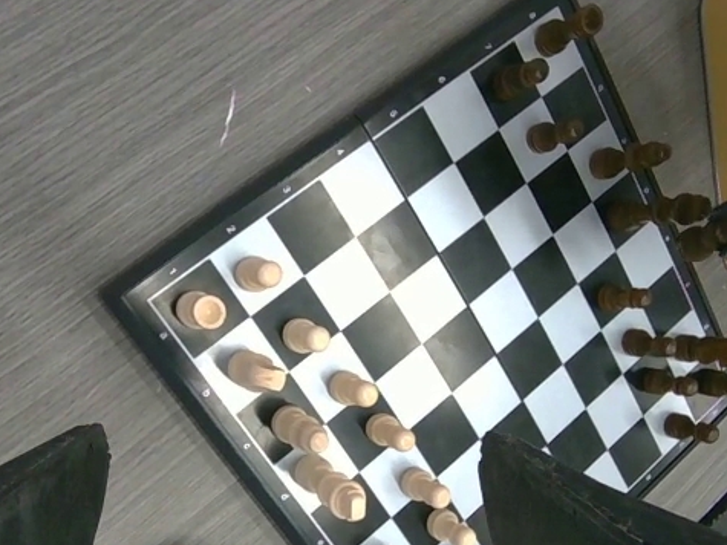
is the board at pixel (435, 236) on the left or right of the robot's hand in this shot? Answer: right
Judging by the photo, are the gripper fingertips left of the dark brown pawn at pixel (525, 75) or right of it? Answer: left
If the robot picked up the dark brown pawn, which way would it have to carry it in the image to reach the board at pixel (435, 236), down or up? Answer: down
